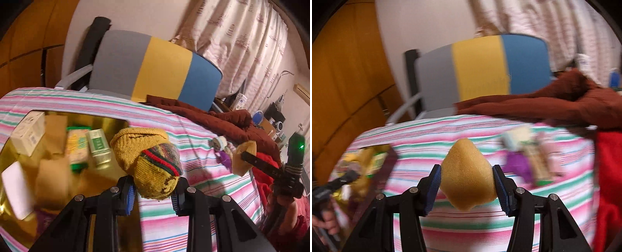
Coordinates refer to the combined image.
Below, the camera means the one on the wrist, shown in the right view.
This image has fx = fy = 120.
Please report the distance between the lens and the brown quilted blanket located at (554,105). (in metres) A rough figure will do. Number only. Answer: 0.25
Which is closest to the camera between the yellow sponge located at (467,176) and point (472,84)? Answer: yellow sponge located at (467,176)
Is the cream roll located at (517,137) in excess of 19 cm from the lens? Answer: Yes
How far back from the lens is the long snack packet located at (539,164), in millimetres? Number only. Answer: 185
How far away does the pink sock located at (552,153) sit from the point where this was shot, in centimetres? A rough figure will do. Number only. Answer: 19
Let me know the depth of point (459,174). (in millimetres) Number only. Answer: 106
